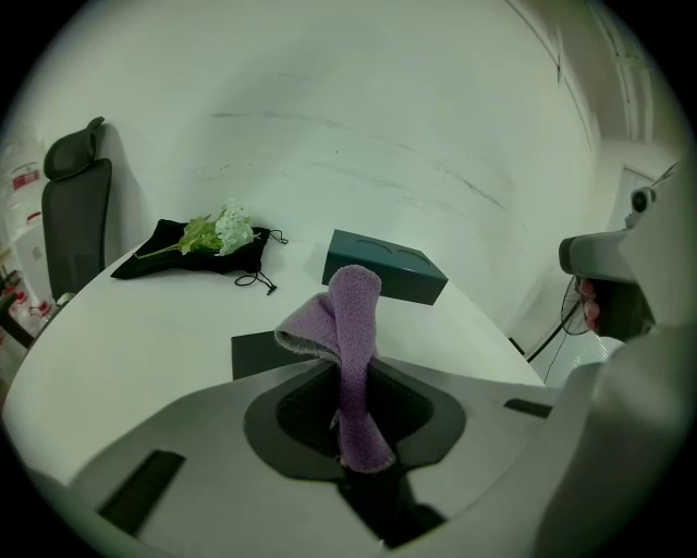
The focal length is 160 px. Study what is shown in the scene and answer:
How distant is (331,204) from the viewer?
1.370 ft

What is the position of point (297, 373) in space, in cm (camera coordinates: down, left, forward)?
(5.0, 2.7, 7.7)

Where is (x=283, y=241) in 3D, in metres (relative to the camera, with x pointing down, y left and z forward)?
(-0.103, 0.182, 0.433)

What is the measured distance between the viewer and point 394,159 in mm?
377

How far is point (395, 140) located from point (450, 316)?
1.499 ft

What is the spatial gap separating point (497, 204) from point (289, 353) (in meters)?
0.82

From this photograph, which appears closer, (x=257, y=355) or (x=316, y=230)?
(x=257, y=355)

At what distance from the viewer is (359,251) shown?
0.31 meters

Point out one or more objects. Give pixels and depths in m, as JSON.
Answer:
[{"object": "cloth", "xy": [352, 326], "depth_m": 0.100}, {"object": "notebook", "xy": [256, 354], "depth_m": 0.150}]

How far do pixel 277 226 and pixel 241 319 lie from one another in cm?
30.3

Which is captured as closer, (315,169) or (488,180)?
(315,169)

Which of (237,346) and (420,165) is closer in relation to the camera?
(237,346)

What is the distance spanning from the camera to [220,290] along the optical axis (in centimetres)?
22.7

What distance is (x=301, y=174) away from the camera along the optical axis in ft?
1.19

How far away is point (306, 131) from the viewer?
307 millimetres

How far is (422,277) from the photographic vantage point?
30.2cm

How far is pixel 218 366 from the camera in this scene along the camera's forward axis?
0.449ft

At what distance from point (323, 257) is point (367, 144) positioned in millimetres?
313
